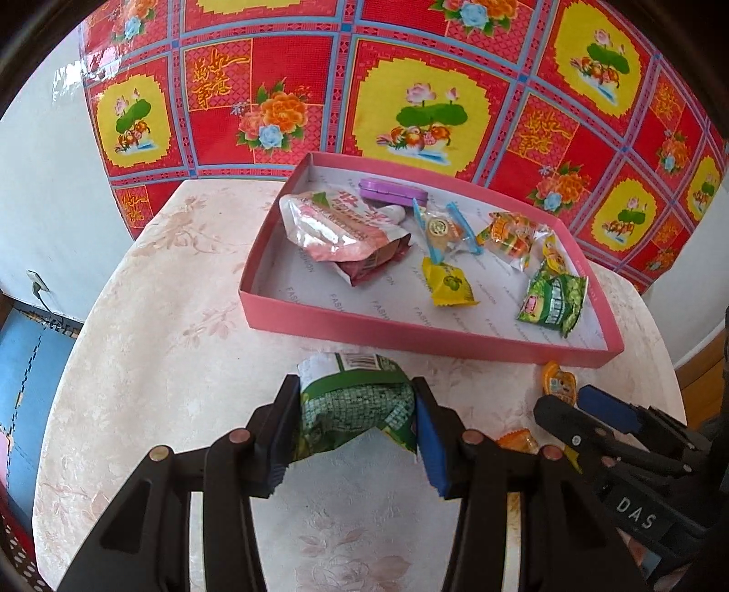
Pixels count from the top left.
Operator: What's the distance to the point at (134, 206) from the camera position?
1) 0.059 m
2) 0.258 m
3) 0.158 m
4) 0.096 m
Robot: 2) 0.258 m
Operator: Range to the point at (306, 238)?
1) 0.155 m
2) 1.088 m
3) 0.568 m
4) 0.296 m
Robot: 1) 0.155 m
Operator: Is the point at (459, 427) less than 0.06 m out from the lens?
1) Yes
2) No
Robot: 2) No
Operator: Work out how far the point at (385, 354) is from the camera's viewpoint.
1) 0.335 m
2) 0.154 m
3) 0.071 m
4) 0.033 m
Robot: 2) 0.154 m
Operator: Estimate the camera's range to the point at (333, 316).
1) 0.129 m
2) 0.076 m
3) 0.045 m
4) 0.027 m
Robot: 1) 0.129 m
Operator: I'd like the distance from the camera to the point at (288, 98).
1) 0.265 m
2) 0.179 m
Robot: 2) 0.179 m
